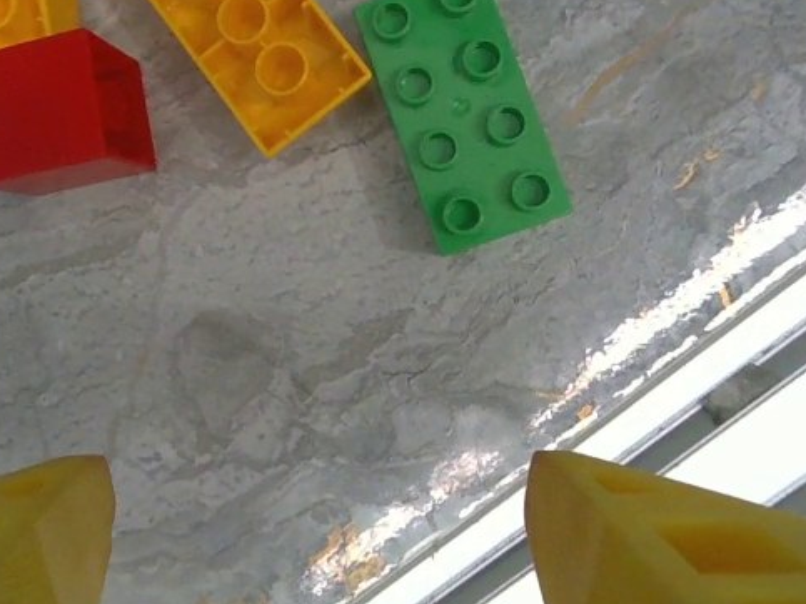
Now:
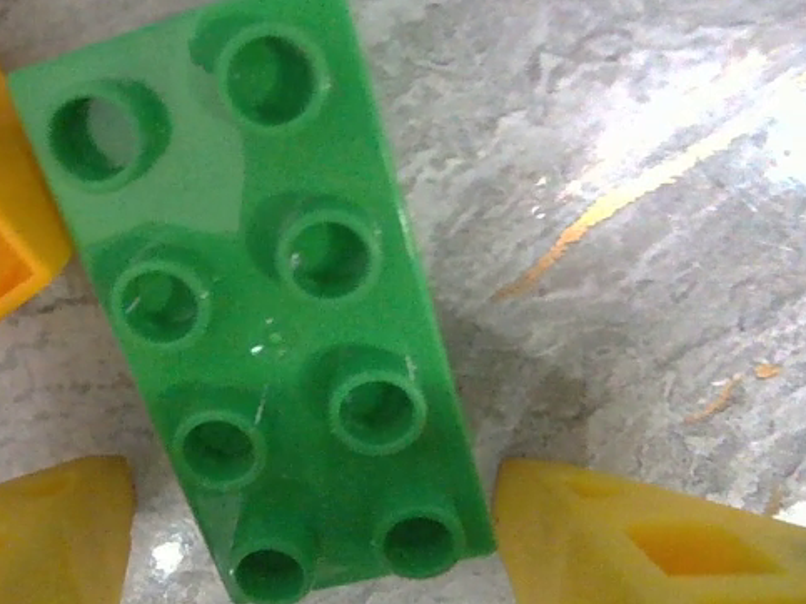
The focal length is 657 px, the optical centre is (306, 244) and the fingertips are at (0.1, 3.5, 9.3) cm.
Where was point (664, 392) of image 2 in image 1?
[658, 172]
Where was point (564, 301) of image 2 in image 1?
[595, 125]
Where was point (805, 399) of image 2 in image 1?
[736, 170]
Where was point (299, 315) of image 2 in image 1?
[472, 93]
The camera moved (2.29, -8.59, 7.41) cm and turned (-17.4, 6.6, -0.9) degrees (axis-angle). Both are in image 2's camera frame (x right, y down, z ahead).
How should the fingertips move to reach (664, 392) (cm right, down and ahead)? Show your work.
Same point in image 1: (658, 172)
Lens distortion: small
With the camera's turn undone = (658, 172) rotated by (17.4, -6.6, 0.9) degrees = (592, -28)
Shift in y = -28 - 392 = -420 px
Pixels from centre = -28 - 244 = -272 px
Depth = (focal length · move down - pixels from centre · move ahead) / shift = (657 · (-8.59) - (-272) · 7.41) / (-420) = (-5643.63 - (-2015.52)) / (-420) = -3628.11 / (-420) = 8.6 cm
Right of the camera = (x - centre x) · depth / focal length = (664 - 306) · 8.6 / 657 = 4.7 cm
Down from the camera = (y - centre y) · depth / focal length = (392 - 244) · 8.6 / 657 = 1.9 cm
Offset = (right, down, depth) - fingertips = (4.7, 1.9, 8.6) - (0.1, 3.5, 9.3) = (4.6, -1.6, -0.7) cm
Between the fingers? maybe
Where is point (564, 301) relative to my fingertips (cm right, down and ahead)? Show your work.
Same point in image 1: (595, 125)
Lens distortion: small
With the camera's turn undone = (595, 125) rotated by (17.4, -6.6, 0.9) degrees = (537, -85)
Shift in y = -85 - 301 = -386 px
Pixels from centre = -85 - 244 = -329 px
Depth = (focal length · move down - pixels from centre · move ahead) / shift = (657 · (-8.59) - (-329) · 7.41) / (-386) = (-5643.63 - (-2437.89)) / (-386) = -3205.74 / (-386) = 8.3 cm
Right of the camera = (x - centre x) · depth / focal length = (564 - 306) · 8.3 / 657 = 3.3 cm
Down from the camera = (y - centre y) · depth / focal length = (301 - 244) · 8.3 / 657 = 0.7 cm
Offset = (right, down, depth) - fingertips = (3.3, 0.7, 8.3) - (0.1, 3.5, 9.3) = (3.2, -2.8, -1.0) cm
Between the fingers? no
